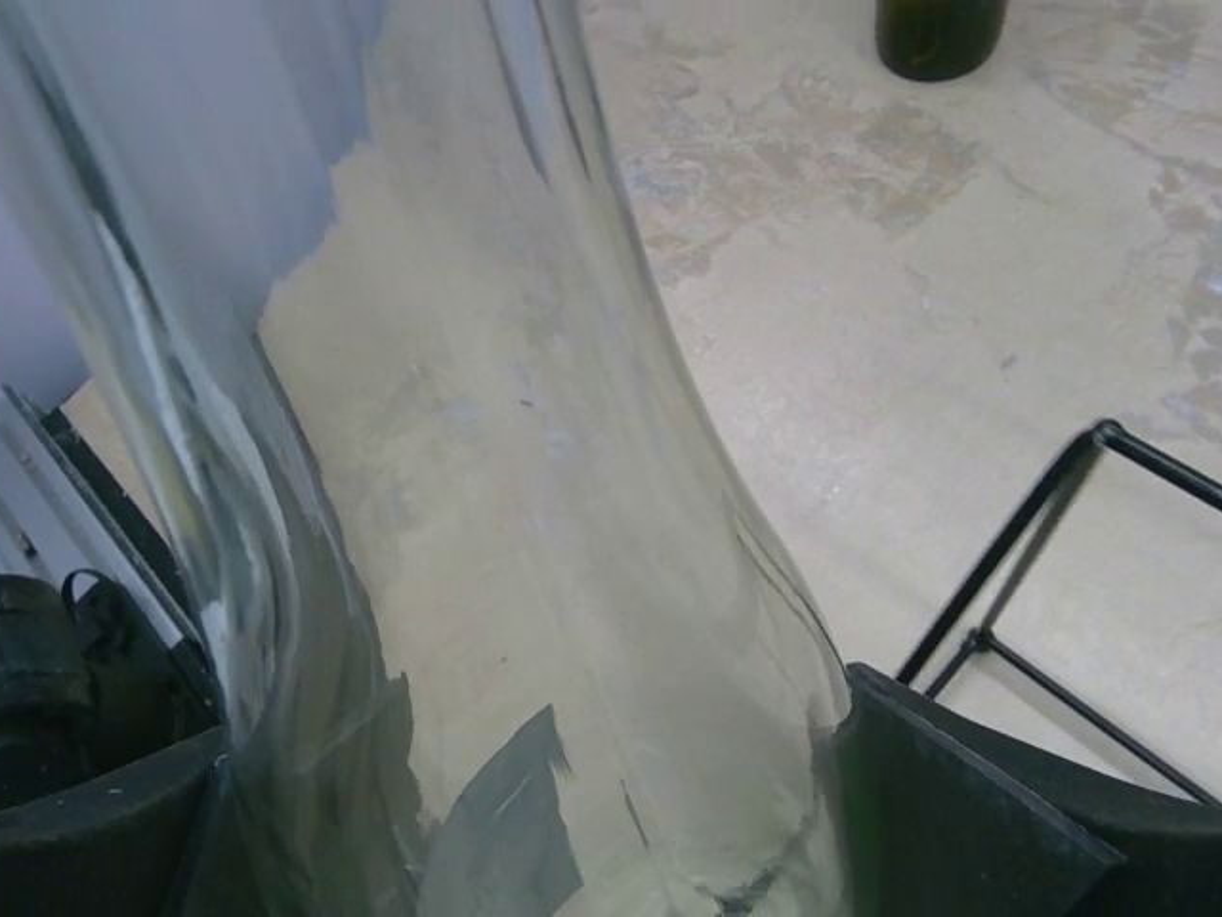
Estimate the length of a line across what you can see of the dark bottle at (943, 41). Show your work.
Physical size ≈ 6.8 cm
Opposite edges: (877, 41), (997, 41)
Size in pixels = 997 - 877 = 120 px
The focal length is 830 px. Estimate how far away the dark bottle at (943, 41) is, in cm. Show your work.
Distance from the camera = focal length × physical size / size in pixels = 830 × 6.8 / 120 = 47.0 cm
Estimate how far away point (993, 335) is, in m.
0.423
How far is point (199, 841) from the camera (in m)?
0.083
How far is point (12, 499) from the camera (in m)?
0.541
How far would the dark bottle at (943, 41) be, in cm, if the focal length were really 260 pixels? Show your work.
Distance from the camera = focal length × physical size / size in pixels = 260 × 6.8 / 120 = 14.7 cm
